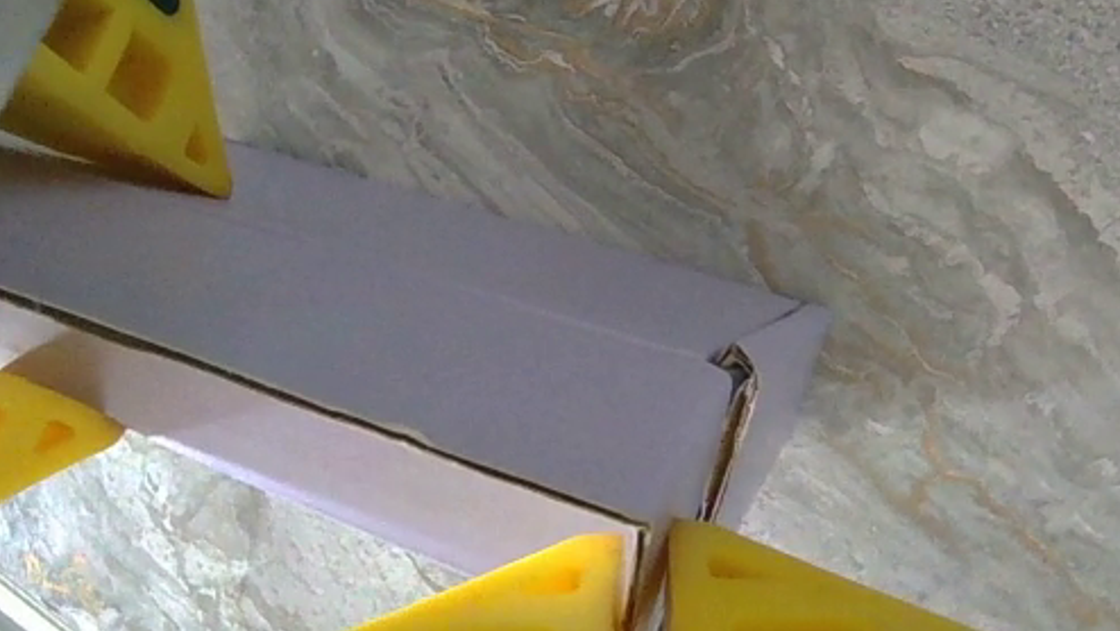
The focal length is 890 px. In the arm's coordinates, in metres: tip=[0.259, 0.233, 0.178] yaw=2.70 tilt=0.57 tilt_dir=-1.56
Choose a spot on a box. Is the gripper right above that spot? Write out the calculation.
Box: at (477, 384)
Going straight down, the gripper lands at: (794, 394)
Error right in the picture: about -0.017 m
Error up in the picture: about 0.020 m
Picture right, in the arm's axes = (cos(yaw), sin(yaw)) = (cos(2.70), sin(2.70)) = (-0.904, 0.427)
Picture up, in the arm's axes = (-sin(yaw), cos(yaw)) = (-0.427, -0.904)
Move = error right * picture right + error up * picture up = -0.017 * (-0.904, 0.427) + 0.020 * (-0.427, -0.904) = (0.007, -0.025) m
New position = tip + move = (0.259, 0.233) + (0.007, -0.025) = (0.266, 0.208) m
Length of the move = sqrt(0.007^2 + (-0.025)^2) = 0.026 m
Lined up (within 0.02 m)? 0.026 >= 0.02, so no
